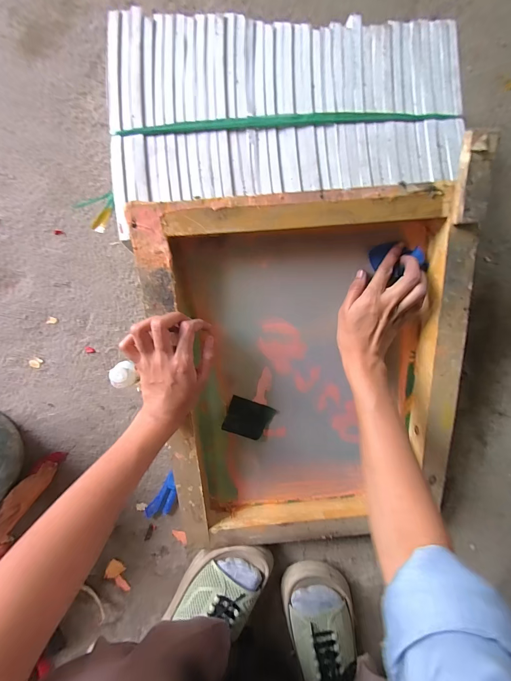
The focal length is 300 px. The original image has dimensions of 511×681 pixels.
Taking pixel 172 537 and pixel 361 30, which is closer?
pixel 361 30

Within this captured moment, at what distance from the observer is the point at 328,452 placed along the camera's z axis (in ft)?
1.49

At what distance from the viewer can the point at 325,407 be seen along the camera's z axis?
0.43m

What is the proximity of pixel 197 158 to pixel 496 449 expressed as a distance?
2.068ft

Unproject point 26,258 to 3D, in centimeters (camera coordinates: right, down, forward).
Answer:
(-36.2, -13.0, 47.9)

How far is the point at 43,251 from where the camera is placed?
0.48 metres

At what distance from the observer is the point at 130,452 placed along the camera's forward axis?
29.3cm

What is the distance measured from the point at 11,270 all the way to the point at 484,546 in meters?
0.88

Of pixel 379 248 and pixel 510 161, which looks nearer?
pixel 379 248

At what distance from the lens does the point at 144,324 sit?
32.1cm

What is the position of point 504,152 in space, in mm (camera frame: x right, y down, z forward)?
(445, -336, 542)

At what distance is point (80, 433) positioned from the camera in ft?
1.56

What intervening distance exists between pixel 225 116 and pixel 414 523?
0.48m

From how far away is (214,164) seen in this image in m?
0.36

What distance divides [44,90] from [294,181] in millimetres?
453

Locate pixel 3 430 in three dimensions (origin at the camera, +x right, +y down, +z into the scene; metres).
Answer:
(-0.347, 0.124, 0.418)

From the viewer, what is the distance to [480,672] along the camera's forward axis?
190 mm

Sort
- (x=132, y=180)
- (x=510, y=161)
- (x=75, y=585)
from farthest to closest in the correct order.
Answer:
(x=510, y=161) → (x=132, y=180) → (x=75, y=585)

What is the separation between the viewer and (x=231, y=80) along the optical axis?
36.6cm

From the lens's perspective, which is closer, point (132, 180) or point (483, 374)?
point (132, 180)

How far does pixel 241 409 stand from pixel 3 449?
1.080ft

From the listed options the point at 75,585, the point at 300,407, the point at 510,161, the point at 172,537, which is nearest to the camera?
the point at 75,585

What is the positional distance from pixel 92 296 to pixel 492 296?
2.138 ft
